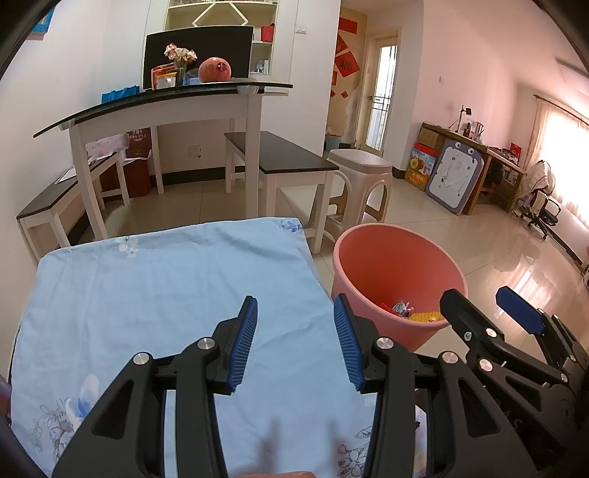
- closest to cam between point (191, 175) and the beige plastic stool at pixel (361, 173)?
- the beige plastic stool at pixel (361, 173)
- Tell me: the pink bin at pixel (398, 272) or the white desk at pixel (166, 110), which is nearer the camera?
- the pink bin
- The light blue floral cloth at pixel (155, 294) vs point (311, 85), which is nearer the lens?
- the light blue floral cloth at pixel (155, 294)
